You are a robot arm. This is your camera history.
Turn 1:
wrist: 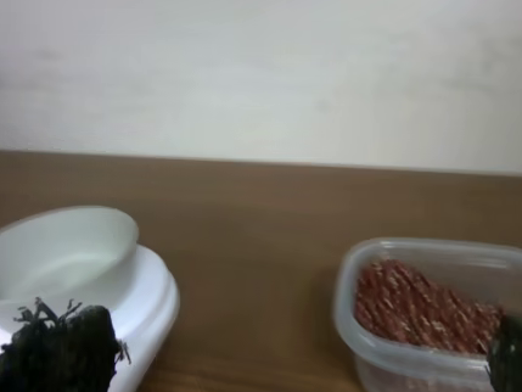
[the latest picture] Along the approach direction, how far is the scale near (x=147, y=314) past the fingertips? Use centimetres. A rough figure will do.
16 cm
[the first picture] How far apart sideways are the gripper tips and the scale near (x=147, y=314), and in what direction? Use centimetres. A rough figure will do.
13 cm left
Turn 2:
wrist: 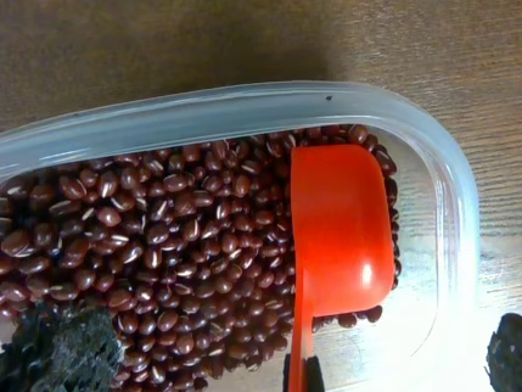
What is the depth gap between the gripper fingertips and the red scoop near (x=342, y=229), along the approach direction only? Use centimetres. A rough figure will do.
4 cm
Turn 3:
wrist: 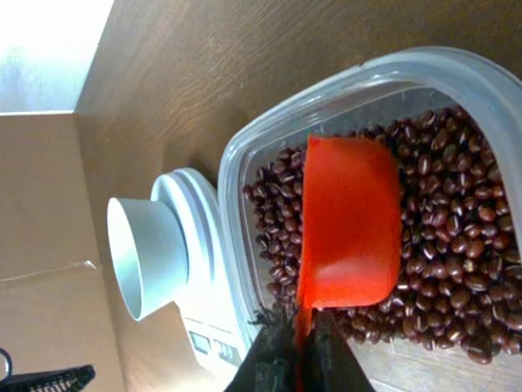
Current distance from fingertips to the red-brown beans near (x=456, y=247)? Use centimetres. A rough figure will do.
7 cm
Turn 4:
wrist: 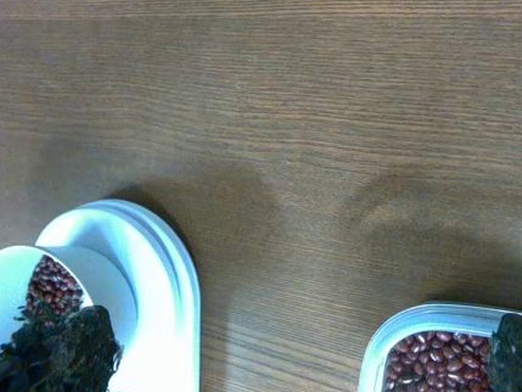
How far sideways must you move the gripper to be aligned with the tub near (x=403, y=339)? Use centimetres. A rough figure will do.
5 cm right
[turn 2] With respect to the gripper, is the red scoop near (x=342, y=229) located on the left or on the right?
right
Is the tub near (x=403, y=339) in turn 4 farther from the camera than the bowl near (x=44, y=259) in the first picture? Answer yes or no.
no
